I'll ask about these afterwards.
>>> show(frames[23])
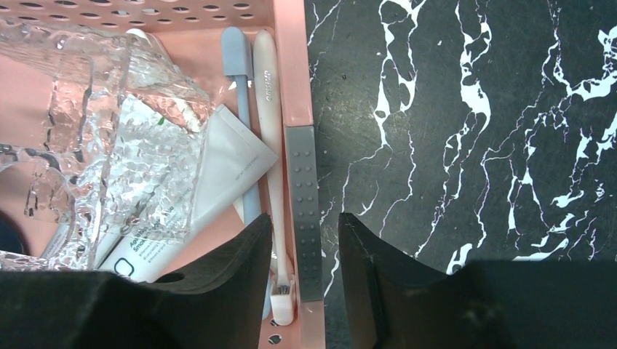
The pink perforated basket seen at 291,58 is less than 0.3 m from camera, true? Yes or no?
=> yes
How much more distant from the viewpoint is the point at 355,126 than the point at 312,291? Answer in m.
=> 0.070 m
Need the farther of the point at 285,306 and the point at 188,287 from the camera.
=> the point at 285,306
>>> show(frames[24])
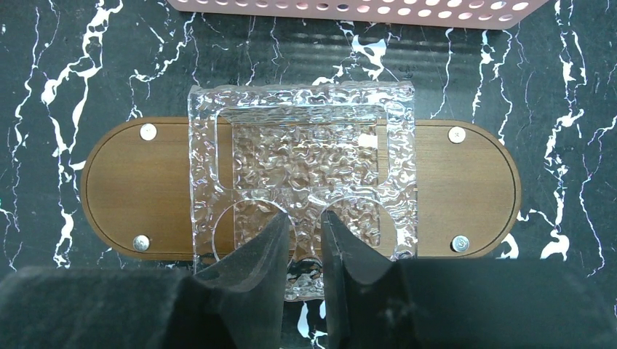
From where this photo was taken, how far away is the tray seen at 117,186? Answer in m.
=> 0.221 m
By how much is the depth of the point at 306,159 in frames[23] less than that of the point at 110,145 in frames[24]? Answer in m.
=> 0.095 m
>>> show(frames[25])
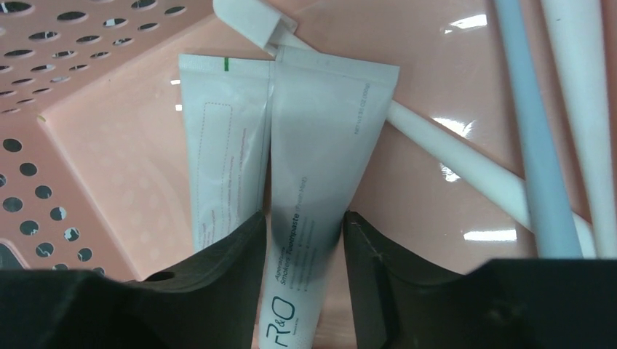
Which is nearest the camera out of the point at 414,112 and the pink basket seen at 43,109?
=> the point at 414,112
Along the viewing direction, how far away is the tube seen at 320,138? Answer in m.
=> 0.120 m
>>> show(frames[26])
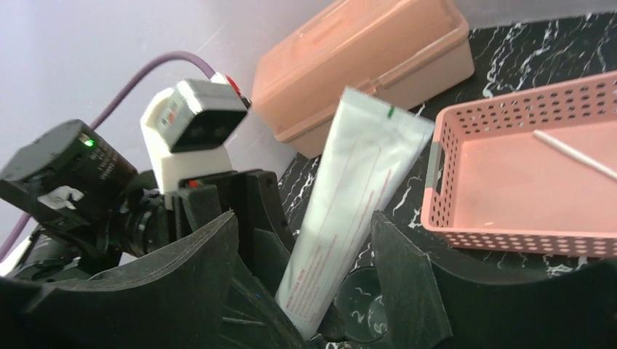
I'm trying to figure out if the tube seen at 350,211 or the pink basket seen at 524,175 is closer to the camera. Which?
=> the tube
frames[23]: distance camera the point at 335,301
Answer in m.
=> 0.240 m
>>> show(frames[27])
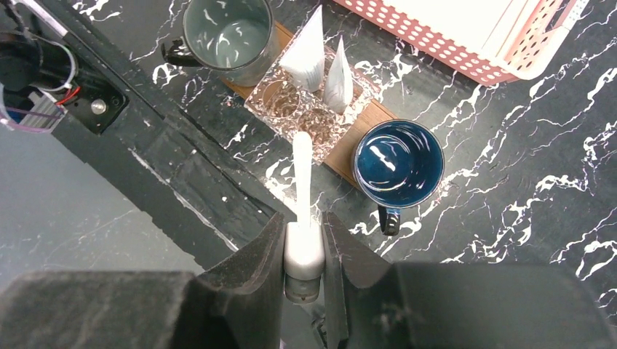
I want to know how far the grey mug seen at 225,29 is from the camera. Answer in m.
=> 0.381 m
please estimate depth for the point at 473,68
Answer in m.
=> 0.375 m
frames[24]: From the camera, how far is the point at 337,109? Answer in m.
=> 0.147 m
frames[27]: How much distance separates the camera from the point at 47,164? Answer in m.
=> 0.444 m
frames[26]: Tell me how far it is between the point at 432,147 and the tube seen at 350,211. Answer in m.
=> 0.355 m
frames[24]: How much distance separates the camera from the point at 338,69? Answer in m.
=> 0.250 m
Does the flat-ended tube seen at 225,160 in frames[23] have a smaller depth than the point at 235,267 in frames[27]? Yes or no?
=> no
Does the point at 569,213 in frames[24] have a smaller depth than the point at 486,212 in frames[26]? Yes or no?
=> yes
